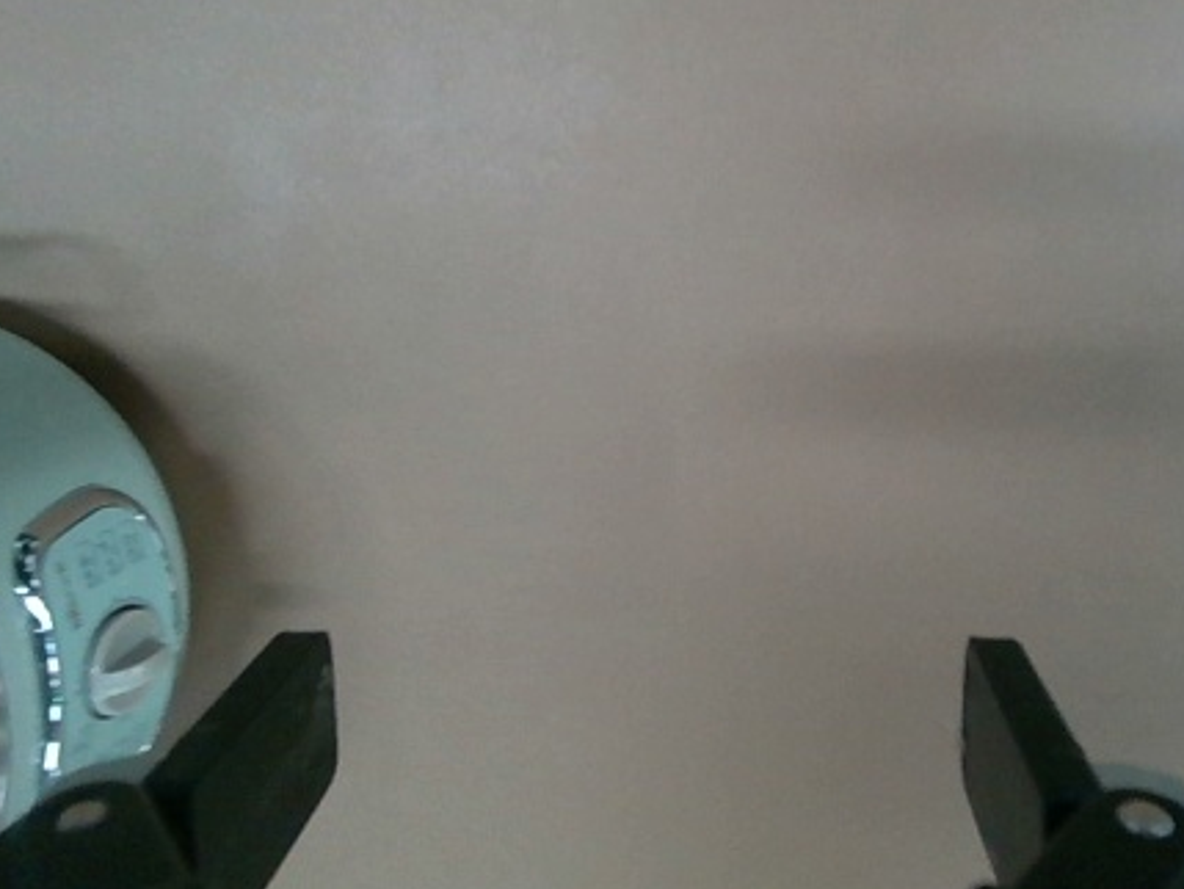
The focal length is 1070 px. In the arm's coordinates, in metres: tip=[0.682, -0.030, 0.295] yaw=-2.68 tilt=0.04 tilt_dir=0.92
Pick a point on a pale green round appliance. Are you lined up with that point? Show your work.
Pale green round appliance: at (4, 556)
Where the gripper would land: (717, 361)
Error right in the image ≈ -0.242 m
Error up in the image ≈ -0.045 m
Image right, in the arm's axes = (cos(yaw), sin(yaw)) = (cos(-2.68), sin(-2.68)) = (-0.895, -0.445)
Image up, in the arm's axes = (-sin(yaw), cos(yaw)) = (0.445, -0.895)
Move = error right × image right + error up × image up = -0.242 × (-0.895, -0.445) + (-0.045) × (0.445, -0.895) = (0.197, 0.148) m
Target = tip + move = (0.682, -0.030) + (0.197, 0.148) = (0.879, 0.118) m
Length of the move = √(0.197² + 0.148²) = 0.246 m
Lined up (within 0.02 m)? 0.246 ≥ 0.02, so no
